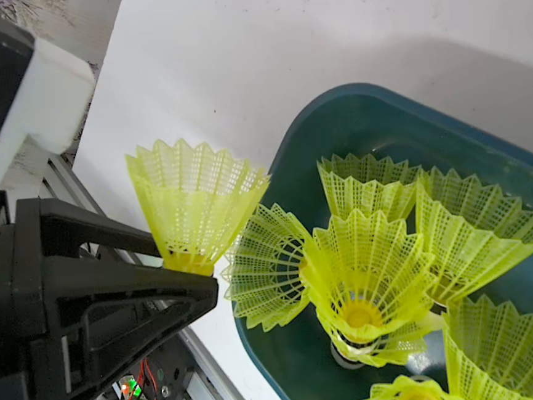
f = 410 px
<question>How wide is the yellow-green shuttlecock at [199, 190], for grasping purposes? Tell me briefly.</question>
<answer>A gripper closing on the yellow-green shuttlecock at [199, 190] needs an opening of about 0.059 m.</answer>
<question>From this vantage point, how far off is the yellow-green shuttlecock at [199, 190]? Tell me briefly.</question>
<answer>The yellow-green shuttlecock at [199, 190] appears at a camera distance of 0.199 m.</answer>
